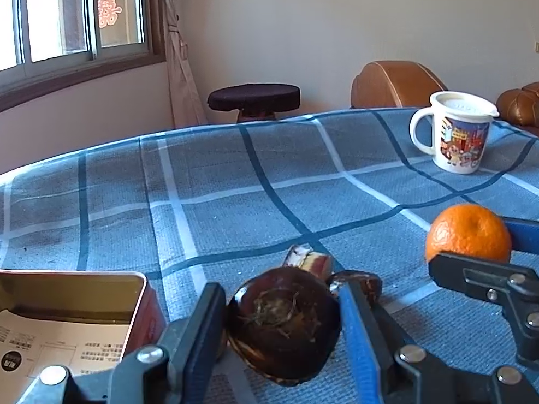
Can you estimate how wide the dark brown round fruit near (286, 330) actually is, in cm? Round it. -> About 4 centimetres across.
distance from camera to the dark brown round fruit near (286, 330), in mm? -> The camera is 108 millimetres from the dark brown round fruit near (286, 330).
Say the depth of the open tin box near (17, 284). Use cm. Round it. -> Maybe 19 centimetres.
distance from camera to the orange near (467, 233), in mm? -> Estimated at 145 millimetres.
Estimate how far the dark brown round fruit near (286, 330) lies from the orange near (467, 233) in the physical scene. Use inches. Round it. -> 4 inches or so.
